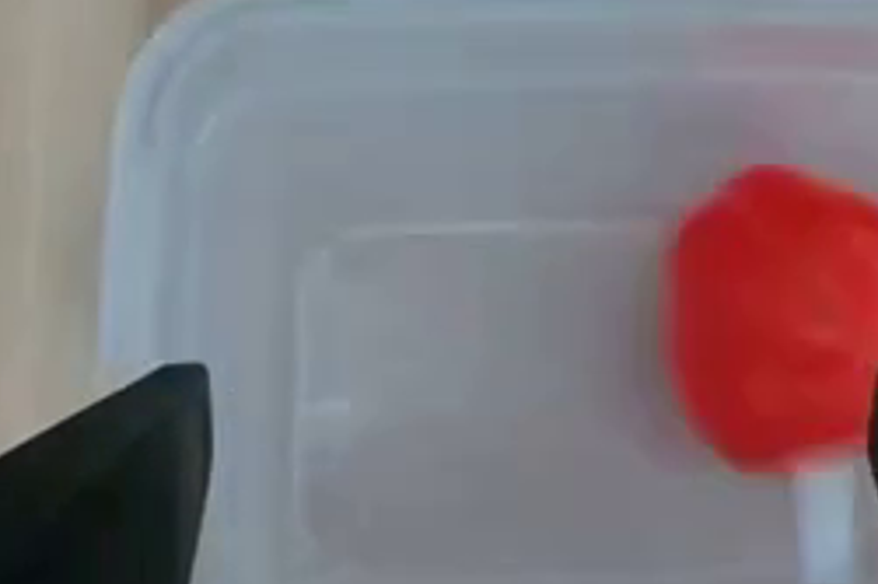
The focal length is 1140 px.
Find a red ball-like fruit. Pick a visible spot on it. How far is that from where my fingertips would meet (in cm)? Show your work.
Where the fingertips would meet: pixel (563, 411), depth ≈ 10.9 cm
Red ball-like fruit: pixel (813, 312), depth ≈ 21.2 cm
Ahead = object depth − fingertip depth = 21.2 − 10.9 = 10.3 cm
Right of the fingertips ≈ 5.7 cm
Down from the fingertips ≈ -0.1 cm
Straight-line distance = √(ahead² + right² + down²) = √(10.3² + 5.7² + (-0.1)²) = 11.8 cm
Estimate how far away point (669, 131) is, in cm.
26.8
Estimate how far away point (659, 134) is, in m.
0.267
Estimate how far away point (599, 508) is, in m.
0.247
